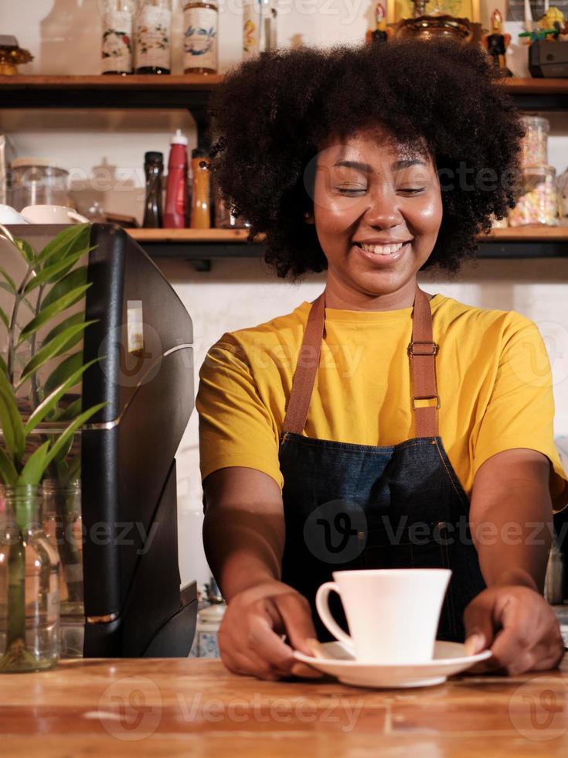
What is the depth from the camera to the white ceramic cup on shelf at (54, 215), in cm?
132.0
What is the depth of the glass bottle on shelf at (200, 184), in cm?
262.7
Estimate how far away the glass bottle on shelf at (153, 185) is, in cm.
264.1
